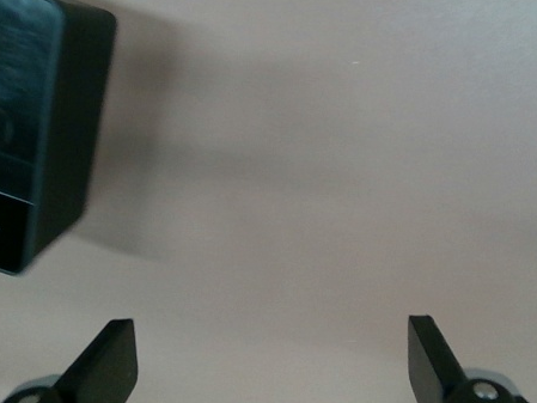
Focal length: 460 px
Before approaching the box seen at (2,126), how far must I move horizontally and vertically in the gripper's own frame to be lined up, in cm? left: 28.4; up: 5.6
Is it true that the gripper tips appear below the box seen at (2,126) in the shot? yes
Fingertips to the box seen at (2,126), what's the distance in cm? 41.8
